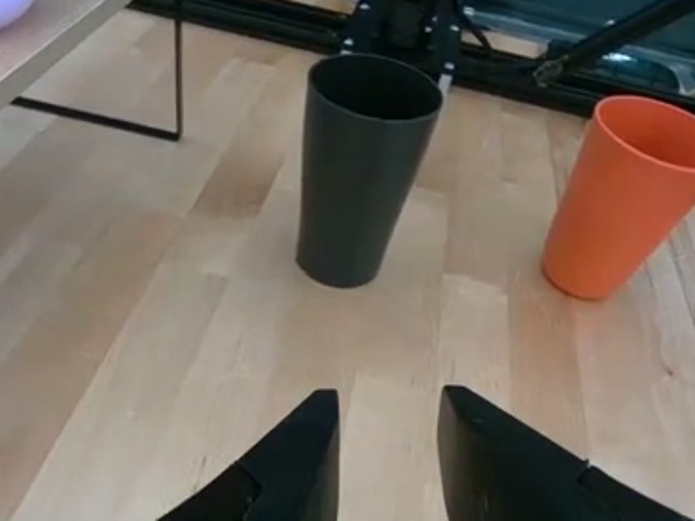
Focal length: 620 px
**Question:** I want to know the distance between the gripper fingertips and the black cup at (360, 167). A rough figure will do. Say it as you would aloud.
**Answer:** twenty-five centimetres

